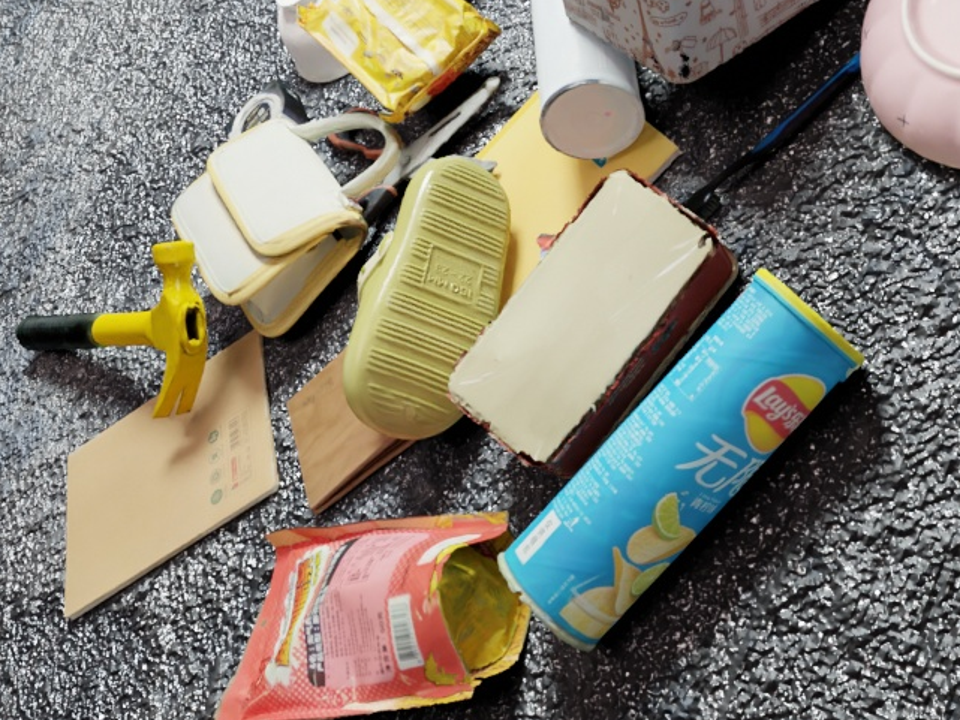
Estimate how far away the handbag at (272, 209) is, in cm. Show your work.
Opposite edges: (369, 114), (222, 304)
Real span across the line of sight ≈ 18.0 cm
Span in pixels = √((369 − 222)² + (304 − 114)²) = 240 px
Focal length ≈ 1370 px
Depth = focal length × real span ÷ span in pixels = 1370 × 18.0 ÷ 240 = 102.8 cm
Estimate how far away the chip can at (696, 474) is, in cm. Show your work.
Opposite edges: (815, 310), (537, 614)
Real span across the line of sight ≈ 21.6 cm
Span in pixels = √((815 − 537)² + (614 − 310)²) = 412 px
Depth = focal length × real span ÷ span in pixels = 1370 × 21.6 ÷ 412 = 71.8 cm
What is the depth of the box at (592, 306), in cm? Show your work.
Opposite edges: (686, 210), (500, 443)
Real span across the line of sight ≈ 17.0 cm
Span in pixels = √((686 − 500)² + (443 − 210)²) = 298 px
Depth = focal length × real span ÷ span in pixels = 1370 × 17.0 ÷ 298 = 78.2 cm
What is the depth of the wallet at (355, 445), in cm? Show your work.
Opposite edges: (316, 514), (409, 441)
Real span across the line of sight ≈ 8.0 cm
Span in pixels = √((409 − 316)² + (514 − 441)²) = 118 px
Depth = focal length × real span ÷ span in pixels = 1370 × 8.0 ÷ 118 = 92.9 cm
